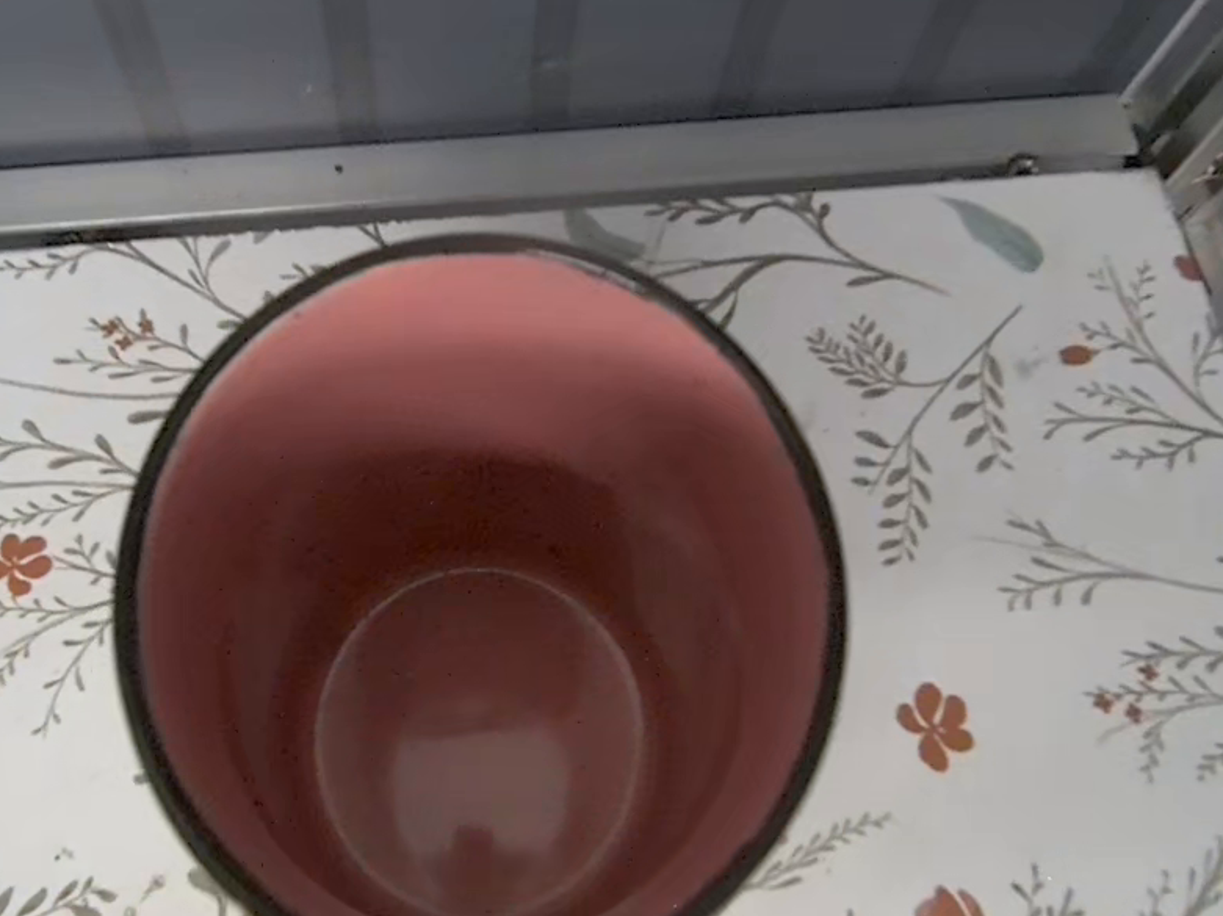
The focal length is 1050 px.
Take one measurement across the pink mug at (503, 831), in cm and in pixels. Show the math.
True size ≈ 6.7 cm
Opposite edges: (127, 705), (718, 903)
Size in pixels = sqrt((718 - 127)^2 + (903 - 705)^2) = 623 px
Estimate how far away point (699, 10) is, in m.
0.27
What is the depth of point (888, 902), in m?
0.22
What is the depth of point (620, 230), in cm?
27.5
